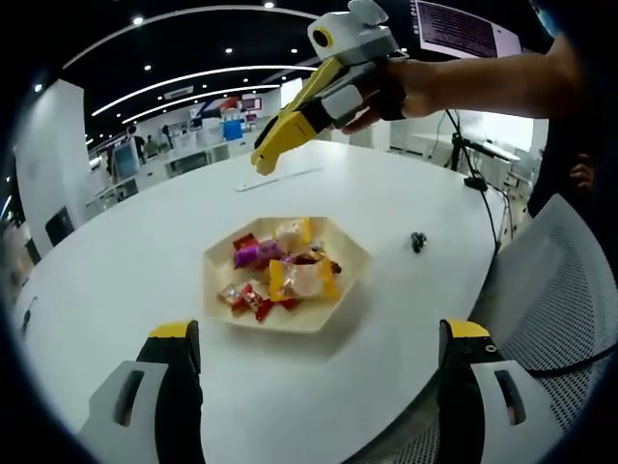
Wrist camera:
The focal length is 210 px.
### Estimate depth: the hexagonal tray at pixel [339, 296]. [cm]
21.1 centimeters

### What's the z-distance of the table at pixel [145, 251] from the camera? [cm]
31.5 centimeters

### Compare the purple candy bar at pixel [247, 254] with the spot at [334, 379]: which one is closer to the camera?
the spot at [334, 379]

### More than 50 centimeters between the camera and the spot at [441, 248]?
no

### the spot at [310, 305] vs the spot at [228, 382], which is further away
the spot at [310, 305]

### What depth does the camera see the spot at [331, 385] at? [cm]
14.0 centimeters

### Quick one: depth of the spot at [172, 261]? [cm]
28.9 centimeters

